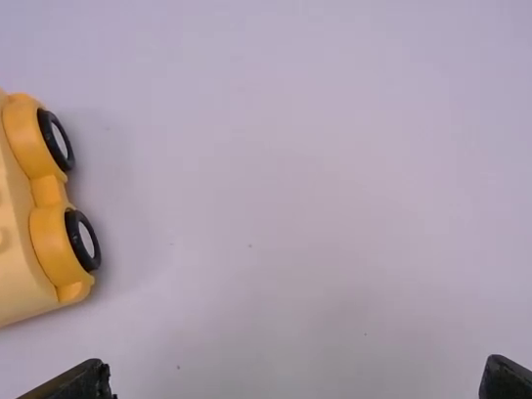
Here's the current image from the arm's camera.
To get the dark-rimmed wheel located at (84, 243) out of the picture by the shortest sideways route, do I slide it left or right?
left

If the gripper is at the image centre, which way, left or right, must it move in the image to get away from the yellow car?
right

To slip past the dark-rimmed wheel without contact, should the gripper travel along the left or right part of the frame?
right

